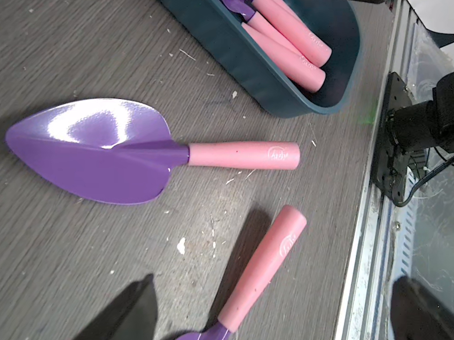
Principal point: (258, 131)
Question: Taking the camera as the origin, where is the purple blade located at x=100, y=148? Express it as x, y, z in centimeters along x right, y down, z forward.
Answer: (-11.4, 1.4, 20.8)

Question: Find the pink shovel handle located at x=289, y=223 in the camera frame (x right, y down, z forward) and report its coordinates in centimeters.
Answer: (1.8, 7.9, 26.3)

